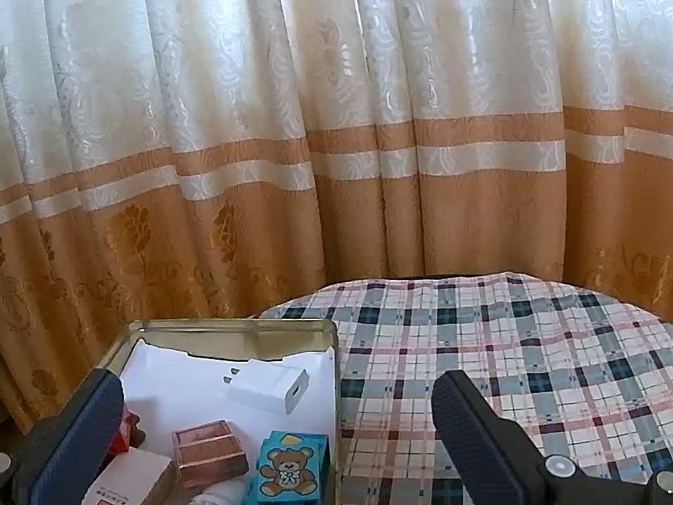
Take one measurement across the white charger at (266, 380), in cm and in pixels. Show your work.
True size ≈ 3.9 cm
Opposite edges: (261, 409), (270, 362)
Size in pixels = √((270 − 261)² + (409 − 362)²) = 48 px
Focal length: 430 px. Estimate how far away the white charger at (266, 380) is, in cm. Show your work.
Distance from the camera = focal length × true size ÷ size in pixels = 430 × 3.9 ÷ 48 = 34.9 cm
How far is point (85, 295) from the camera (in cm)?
75.8
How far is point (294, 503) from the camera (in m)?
0.188
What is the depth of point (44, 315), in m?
0.855
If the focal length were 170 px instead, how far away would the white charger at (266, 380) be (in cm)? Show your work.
Distance from the camera = focal length × true size ÷ size in pixels = 170 × 3.9 ÷ 48 = 13.8 cm
